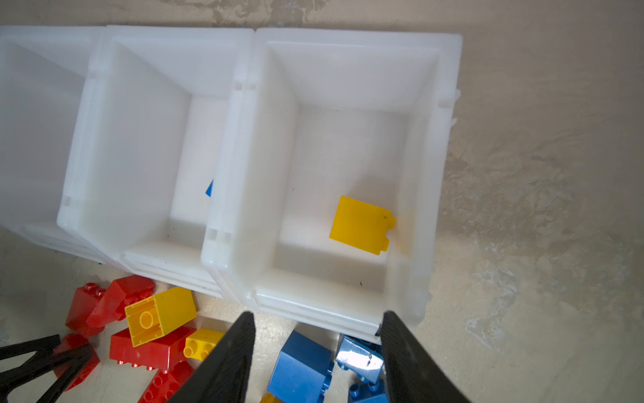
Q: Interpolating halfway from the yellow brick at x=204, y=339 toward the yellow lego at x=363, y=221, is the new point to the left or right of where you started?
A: Right.
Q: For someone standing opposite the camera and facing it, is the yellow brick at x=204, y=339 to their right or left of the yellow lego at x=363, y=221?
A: Right.
